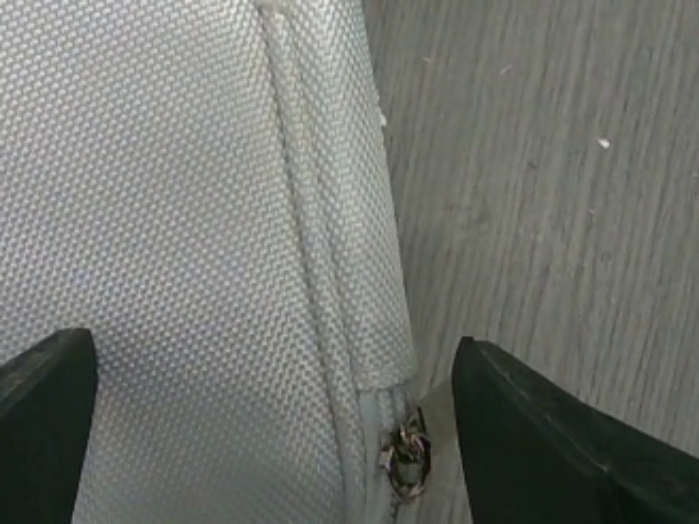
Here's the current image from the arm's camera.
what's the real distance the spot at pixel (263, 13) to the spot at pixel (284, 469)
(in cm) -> about 7.6 cm
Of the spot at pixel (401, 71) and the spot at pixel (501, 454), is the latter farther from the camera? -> no
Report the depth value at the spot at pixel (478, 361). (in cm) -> about 13.3 cm
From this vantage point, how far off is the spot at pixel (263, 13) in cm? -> about 13.3 cm
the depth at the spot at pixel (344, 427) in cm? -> about 14.0 cm
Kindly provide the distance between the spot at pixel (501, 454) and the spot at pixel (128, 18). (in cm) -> about 8.8 cm
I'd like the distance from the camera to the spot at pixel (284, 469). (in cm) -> about 14.2 cm
